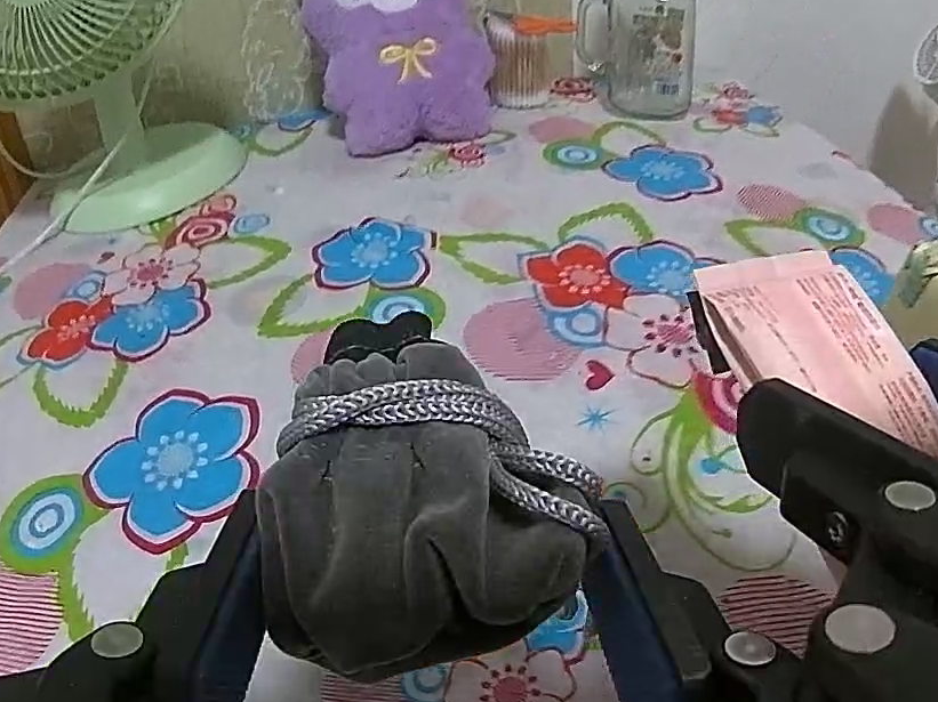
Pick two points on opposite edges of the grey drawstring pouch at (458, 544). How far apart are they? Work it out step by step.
Physical size ≈ 4.9 cm
Opposite edges: (263, 561), (582, 534)
Apparent size = sqrt((582 - 263)^2 + (561 - 534)^2) = 320 px
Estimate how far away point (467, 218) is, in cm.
44.9
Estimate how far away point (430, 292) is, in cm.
38.6
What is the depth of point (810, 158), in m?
0.492
